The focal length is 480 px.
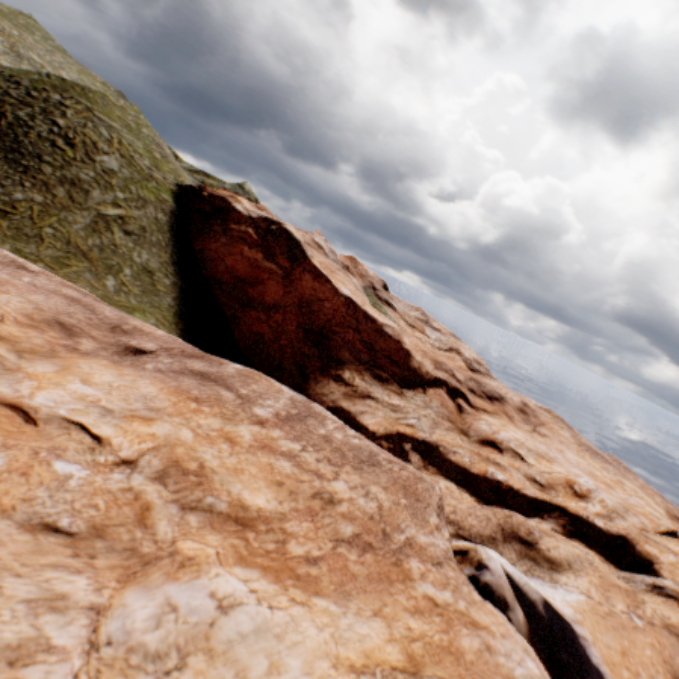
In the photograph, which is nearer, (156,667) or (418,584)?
(156,667)

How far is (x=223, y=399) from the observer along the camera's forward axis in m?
20.4

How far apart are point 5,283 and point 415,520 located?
61.8 ft

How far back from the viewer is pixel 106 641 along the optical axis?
35.8 feet

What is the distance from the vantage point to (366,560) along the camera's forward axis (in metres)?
15.3

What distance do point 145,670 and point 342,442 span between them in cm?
1098

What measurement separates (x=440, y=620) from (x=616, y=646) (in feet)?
22.7

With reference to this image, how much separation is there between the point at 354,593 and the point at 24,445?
33.7 ft

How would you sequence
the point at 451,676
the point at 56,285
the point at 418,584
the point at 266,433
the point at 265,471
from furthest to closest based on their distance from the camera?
1. the point at 56,285
2. the point at 266,433
3. the point at 265,471
4. the point at 418,584
5. the point at 451,676

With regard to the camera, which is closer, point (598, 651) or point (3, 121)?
point (598, 651)

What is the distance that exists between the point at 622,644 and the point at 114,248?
106ft

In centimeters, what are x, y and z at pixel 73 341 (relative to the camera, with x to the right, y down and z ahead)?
(-1046, 1, 2070)

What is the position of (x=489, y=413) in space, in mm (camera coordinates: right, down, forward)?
(12769, 6212, 39828)

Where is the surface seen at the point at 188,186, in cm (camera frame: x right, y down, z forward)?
(-1171, -1216, 3940)

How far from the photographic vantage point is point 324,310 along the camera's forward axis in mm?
35738

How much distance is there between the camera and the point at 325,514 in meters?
16.4

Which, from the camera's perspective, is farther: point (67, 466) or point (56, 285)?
point (56, 285)

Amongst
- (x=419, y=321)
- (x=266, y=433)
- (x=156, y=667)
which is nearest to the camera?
(x=156, y=667)

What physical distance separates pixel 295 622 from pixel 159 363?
12.6m

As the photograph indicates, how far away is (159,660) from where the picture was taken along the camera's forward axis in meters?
10.9

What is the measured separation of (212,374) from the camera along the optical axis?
21.8 m

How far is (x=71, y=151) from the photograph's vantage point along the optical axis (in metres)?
33.3

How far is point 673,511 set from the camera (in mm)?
43151
